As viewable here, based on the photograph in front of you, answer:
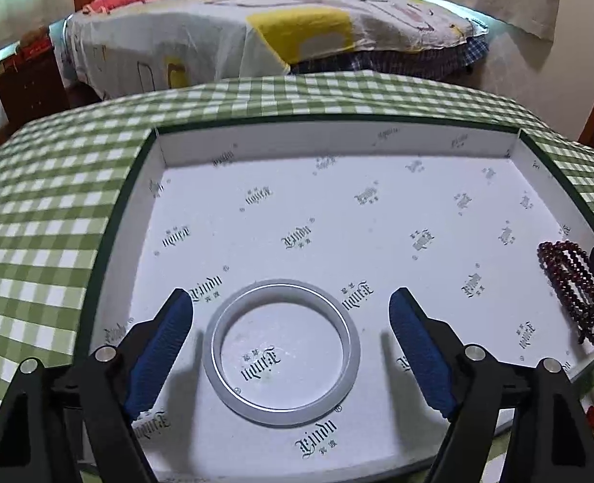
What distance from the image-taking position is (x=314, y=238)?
171 millimetres

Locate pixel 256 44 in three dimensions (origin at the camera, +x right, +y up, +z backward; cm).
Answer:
(-5.4, 26.5, -33.6)

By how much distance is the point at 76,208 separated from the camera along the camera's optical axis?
0.182 meters

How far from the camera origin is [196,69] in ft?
1.433

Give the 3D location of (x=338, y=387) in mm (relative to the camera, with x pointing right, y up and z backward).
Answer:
(18, -63, -115)

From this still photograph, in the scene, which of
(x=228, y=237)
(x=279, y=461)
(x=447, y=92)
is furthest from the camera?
(x=447, y=92)

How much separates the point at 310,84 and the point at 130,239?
0.303m

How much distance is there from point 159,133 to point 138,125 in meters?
0.096

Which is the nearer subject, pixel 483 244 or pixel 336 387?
pixel 336 387

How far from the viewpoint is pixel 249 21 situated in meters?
0.323

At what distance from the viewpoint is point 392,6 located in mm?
716

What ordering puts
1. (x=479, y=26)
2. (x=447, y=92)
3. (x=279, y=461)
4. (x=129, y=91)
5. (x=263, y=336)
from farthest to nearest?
(x=479, y=26)
(x=129, y=91)
(x=447, y=92)
(x=263, y=336)
(x=279, y=461)

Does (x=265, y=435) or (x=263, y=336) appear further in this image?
(x=263, y=336)

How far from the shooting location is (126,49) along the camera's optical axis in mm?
574

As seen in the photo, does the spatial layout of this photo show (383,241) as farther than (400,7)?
No

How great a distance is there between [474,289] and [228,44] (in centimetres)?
42.2

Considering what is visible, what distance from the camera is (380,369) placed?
12.5cm

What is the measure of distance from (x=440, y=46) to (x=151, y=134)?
0.972m

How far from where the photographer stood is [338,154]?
22.0 cm

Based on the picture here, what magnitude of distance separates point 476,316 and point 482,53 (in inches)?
57.51

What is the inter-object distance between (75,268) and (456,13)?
5.722 feet

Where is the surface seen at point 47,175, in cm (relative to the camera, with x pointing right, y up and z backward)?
(-24.2, 5.8, -20.8)

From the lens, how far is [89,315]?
0.101 metres
